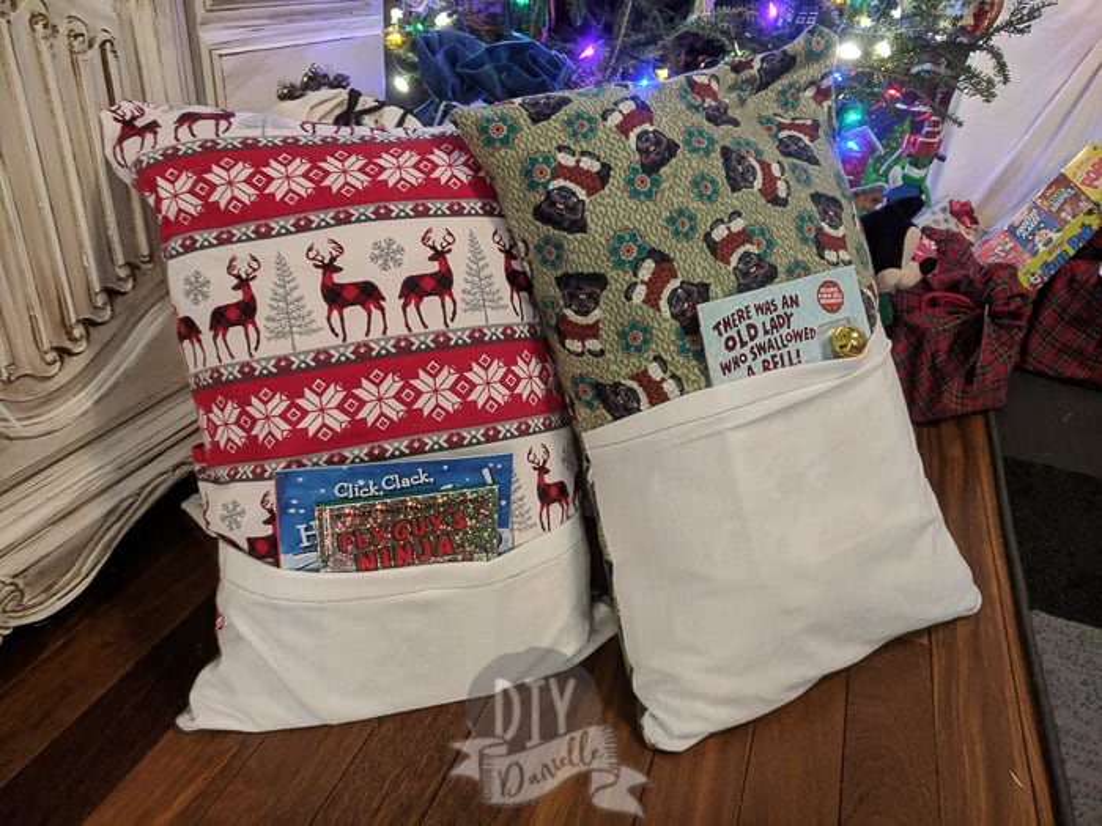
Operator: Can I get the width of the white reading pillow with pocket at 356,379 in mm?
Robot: 369
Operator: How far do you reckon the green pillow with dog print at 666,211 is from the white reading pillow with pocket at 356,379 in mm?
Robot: 356
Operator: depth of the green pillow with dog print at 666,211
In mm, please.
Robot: 1015
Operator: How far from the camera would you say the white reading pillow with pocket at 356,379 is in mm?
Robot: 999
